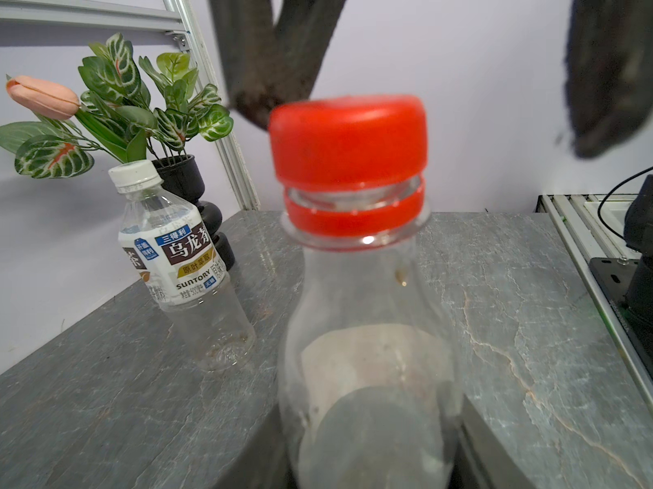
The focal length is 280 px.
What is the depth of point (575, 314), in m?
0.31
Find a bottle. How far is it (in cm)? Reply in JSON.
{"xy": [163, 235], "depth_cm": 22.4}
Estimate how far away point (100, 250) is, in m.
0.47
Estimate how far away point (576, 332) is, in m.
0.29
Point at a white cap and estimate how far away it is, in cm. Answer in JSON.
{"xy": [136, 175], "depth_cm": 21.6}
